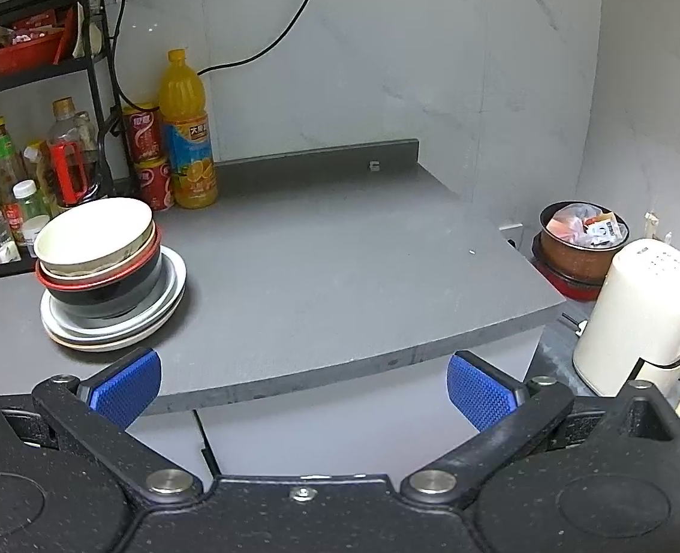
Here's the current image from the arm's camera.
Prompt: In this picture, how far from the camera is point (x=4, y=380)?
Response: Its depth is about 0.406 m.

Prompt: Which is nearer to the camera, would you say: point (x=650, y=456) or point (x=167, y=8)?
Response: point (x=650, y=456)

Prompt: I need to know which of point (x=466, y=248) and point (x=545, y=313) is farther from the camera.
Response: I'd go with point (x=466, y=248).

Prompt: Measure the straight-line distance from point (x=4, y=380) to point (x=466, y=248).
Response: approx 0.644 m

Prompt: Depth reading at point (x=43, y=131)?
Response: 0.633 m, roughly.

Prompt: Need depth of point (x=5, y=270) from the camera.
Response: The camera is 0.563 m from point (x=5, y=270).

